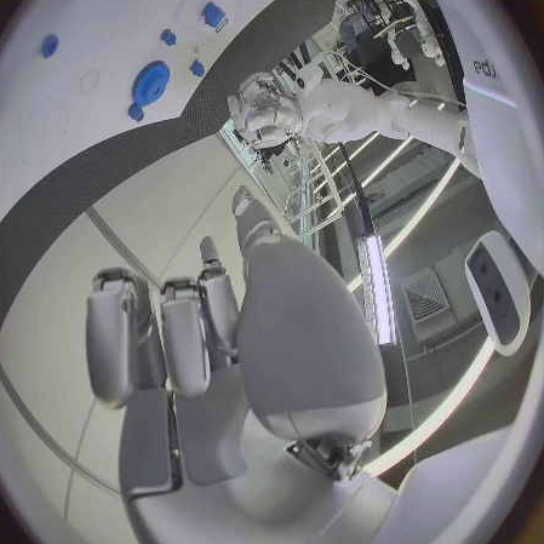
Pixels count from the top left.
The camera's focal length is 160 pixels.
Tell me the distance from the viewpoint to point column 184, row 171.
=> About 35.8 inches.
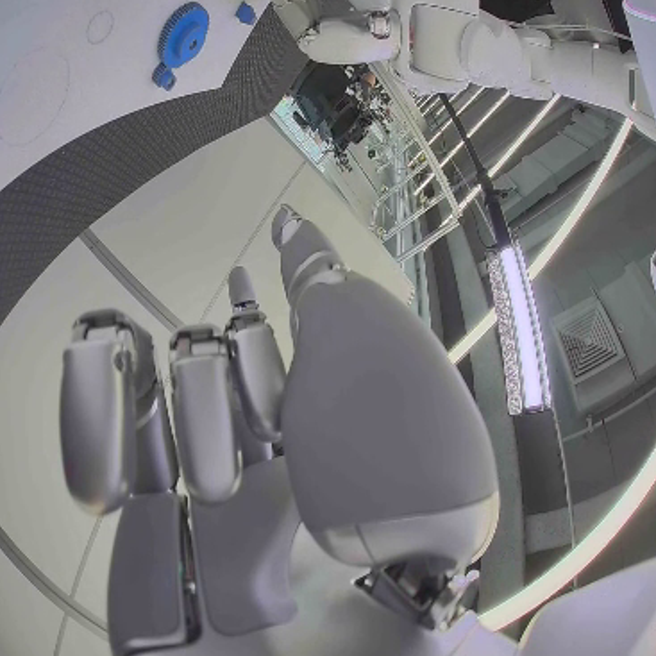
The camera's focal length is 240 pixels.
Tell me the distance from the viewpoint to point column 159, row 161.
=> About 11.2 inches.
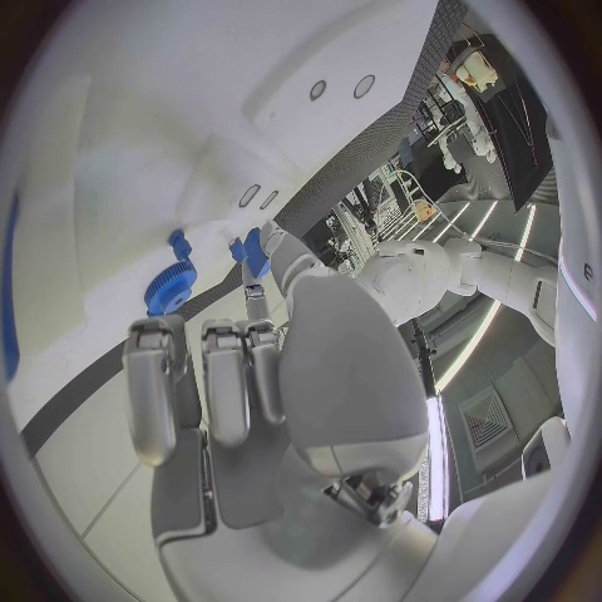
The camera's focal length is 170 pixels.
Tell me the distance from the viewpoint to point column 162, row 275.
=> About 5.0 inches.
